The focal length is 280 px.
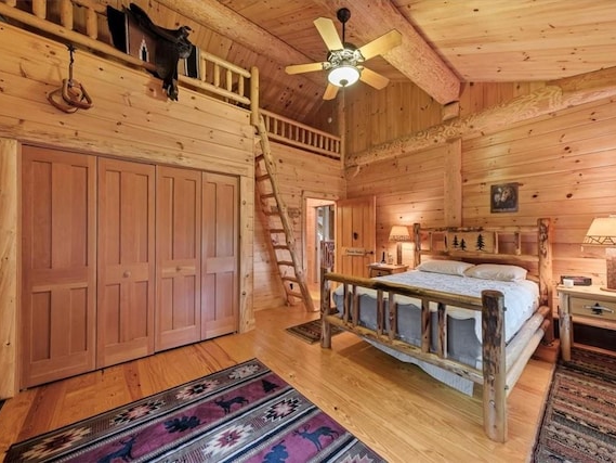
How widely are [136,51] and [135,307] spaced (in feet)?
8.62

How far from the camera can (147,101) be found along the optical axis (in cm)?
298

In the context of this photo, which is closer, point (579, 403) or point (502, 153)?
point (579, 403)

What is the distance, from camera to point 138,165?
2946 millimetres

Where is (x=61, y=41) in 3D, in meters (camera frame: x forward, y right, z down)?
(2.67, -2.25, -1.74)

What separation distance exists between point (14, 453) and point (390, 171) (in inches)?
203

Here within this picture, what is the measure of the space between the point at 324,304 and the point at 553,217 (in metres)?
2.88

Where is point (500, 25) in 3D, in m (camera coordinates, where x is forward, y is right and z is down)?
(2.30, 1.67, -1.77)

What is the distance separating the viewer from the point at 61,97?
2489 mm

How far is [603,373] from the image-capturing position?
92.2 inches

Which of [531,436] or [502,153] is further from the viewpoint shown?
[502,153]

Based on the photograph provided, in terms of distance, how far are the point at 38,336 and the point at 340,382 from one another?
2.60m

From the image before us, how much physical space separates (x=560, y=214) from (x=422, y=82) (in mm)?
2249

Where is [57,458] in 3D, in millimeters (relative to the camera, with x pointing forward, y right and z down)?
(1721, -1469, 1337)

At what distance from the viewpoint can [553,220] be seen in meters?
3.10

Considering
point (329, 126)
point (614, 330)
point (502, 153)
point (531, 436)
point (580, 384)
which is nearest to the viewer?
point (531, 436)

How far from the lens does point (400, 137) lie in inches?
186

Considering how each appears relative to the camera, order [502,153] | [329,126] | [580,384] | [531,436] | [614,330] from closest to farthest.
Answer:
[531,436]
[580,384]
[614,330]
[502,153]
[329,126]

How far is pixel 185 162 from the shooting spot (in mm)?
3183

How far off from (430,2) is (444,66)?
1.33 m

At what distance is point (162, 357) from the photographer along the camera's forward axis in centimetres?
299

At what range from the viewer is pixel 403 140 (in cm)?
465

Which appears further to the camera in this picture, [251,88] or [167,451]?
[251,88]
